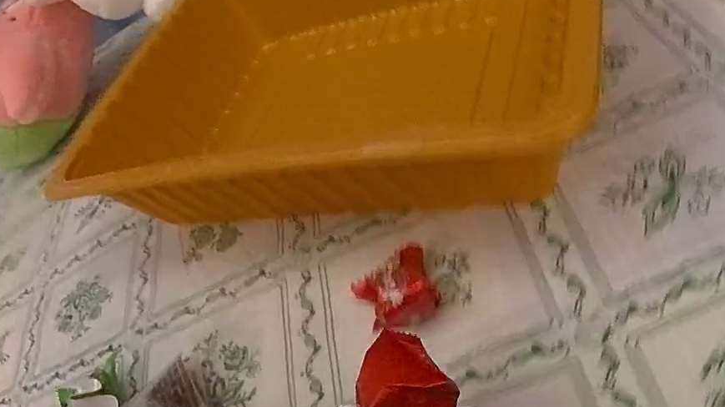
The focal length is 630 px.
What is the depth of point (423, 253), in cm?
23.9
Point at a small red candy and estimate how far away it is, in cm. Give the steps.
Location: (400, 289)
Edge pixels: (383, 263), (420, 321)
Apparent size = √((420 - 383)² + (321 - 263)²) = 69 px
Actual size ≈ 2.6 cm
Depth = focal length × actual size / apparent size = 630 × 2.6 / 69 = 23.7 cm
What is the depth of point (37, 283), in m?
0.376
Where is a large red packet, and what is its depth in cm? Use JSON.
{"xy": [405, 395], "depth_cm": 13.2}
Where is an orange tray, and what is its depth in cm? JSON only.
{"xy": [409, 52], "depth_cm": 33.2}
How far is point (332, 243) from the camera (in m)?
0.272
